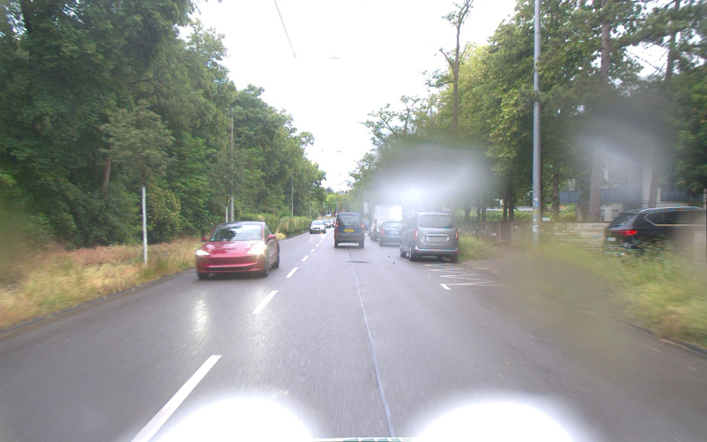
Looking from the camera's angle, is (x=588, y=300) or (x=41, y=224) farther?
(x=41, y=224)

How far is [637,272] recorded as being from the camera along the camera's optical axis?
34.2ft

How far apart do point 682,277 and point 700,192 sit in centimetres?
559

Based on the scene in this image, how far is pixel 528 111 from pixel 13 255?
2017 cm

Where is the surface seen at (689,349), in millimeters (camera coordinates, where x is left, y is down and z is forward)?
(-4169, 1591, 7518)

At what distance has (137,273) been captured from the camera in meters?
13.8

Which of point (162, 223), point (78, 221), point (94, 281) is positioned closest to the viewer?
point (94, 281)

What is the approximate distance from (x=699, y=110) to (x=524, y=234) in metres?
15.3

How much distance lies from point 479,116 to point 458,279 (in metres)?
16.5

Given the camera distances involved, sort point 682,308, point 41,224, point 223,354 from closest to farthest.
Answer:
point 223,354 → point 682,308 → point 41,224

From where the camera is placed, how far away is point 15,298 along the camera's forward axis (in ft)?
33.9

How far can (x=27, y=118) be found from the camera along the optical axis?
21.4 m

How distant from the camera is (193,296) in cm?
1194

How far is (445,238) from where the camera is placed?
2192 centimetres

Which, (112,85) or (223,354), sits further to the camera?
(112,85)

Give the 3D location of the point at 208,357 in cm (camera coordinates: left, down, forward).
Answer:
(166, 147, 652)

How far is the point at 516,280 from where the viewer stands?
50.9ft

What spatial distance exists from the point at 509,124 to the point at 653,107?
931cm

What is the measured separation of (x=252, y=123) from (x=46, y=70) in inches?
1728

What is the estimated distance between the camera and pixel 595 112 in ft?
67.3

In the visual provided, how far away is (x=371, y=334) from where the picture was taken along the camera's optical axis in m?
7.98

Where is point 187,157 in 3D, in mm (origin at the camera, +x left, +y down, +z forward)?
(12679, -4233, 43887)

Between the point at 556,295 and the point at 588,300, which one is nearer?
the point at 588,300
